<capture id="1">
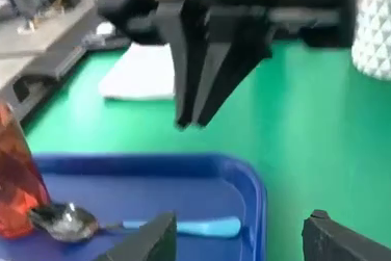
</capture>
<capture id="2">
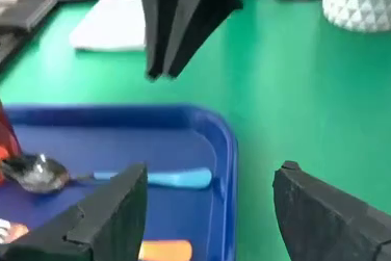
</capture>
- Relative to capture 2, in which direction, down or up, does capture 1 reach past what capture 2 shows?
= up
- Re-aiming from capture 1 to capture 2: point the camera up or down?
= down
